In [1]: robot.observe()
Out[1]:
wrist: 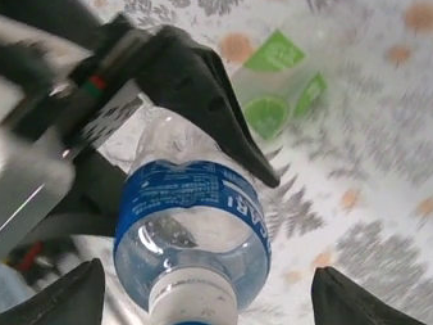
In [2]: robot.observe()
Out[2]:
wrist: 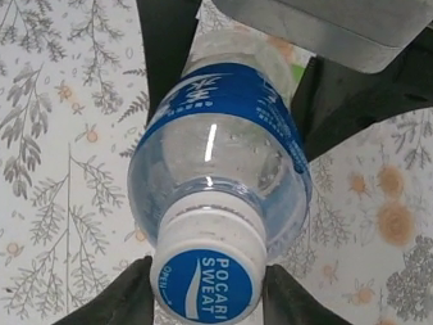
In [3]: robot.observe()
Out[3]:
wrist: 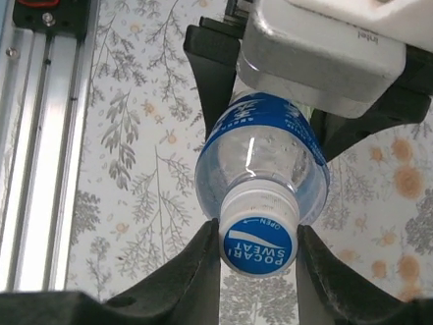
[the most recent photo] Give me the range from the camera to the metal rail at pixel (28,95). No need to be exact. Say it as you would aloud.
fifteen inches
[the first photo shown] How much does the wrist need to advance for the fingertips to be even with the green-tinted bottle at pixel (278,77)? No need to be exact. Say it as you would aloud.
ten inches
